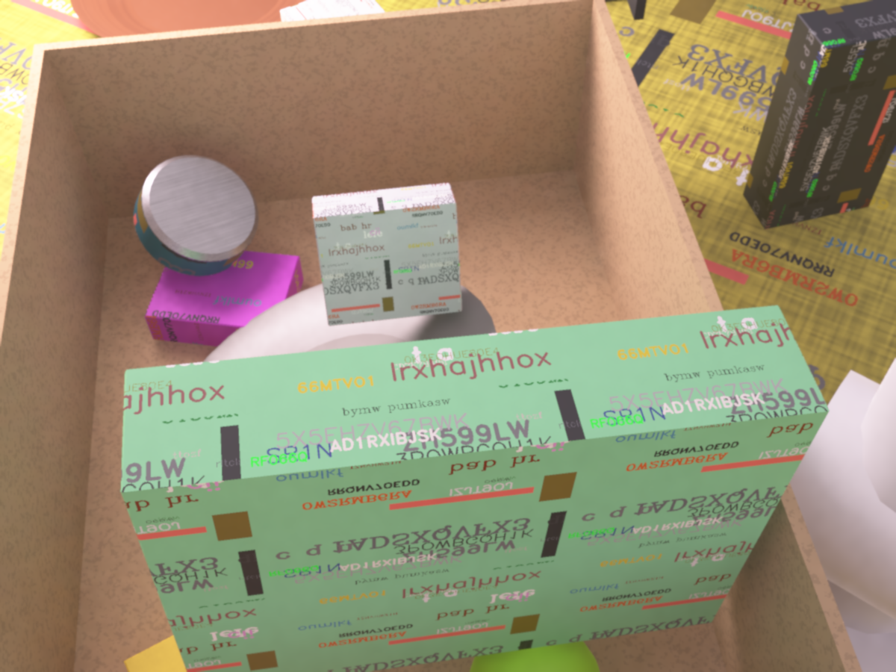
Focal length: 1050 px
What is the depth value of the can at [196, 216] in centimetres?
Roughly 74.7 cm from the viewpoint.

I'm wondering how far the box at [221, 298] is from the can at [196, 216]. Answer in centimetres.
Somewhere around 6.2 cm.

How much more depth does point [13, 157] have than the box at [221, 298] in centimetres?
Roughly 13.8 cm farther from the camera.

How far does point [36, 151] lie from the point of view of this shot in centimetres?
I'd say 67.5 cm.

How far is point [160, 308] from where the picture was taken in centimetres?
About 76.0 cm.

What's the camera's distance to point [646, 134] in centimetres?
Close to 66.5 cm.

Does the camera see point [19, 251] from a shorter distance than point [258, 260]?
Yes.

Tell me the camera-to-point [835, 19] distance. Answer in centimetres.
72.3 cm or so.

